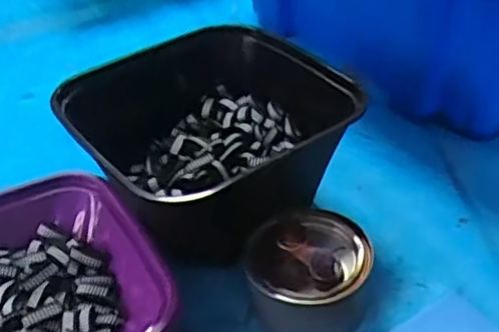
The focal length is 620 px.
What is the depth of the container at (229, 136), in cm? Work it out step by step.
Opposite edges: (148, 231), (346, 74)
Physical size ≈ 19.5 cm
Size in the image = √((346 − 148)² + (231 − 74)²) = 253 px
Depth = focal length × physical size / size in the image = 620 × 19.5 / 253 = 47.8 cm
